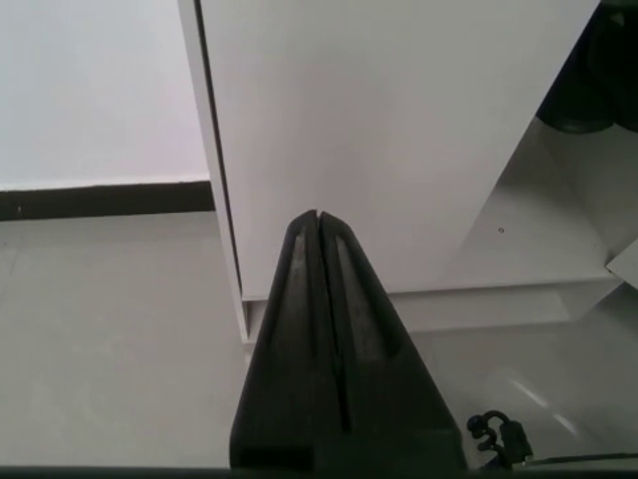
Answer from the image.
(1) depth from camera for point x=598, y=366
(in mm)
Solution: 557 mm
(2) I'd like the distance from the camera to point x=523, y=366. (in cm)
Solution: 55 cm
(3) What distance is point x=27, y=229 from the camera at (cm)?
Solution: 58 cm
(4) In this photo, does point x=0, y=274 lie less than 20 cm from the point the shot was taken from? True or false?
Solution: False
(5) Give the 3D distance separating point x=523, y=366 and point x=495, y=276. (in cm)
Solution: 16 cm
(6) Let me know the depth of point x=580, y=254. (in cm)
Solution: 48 cm
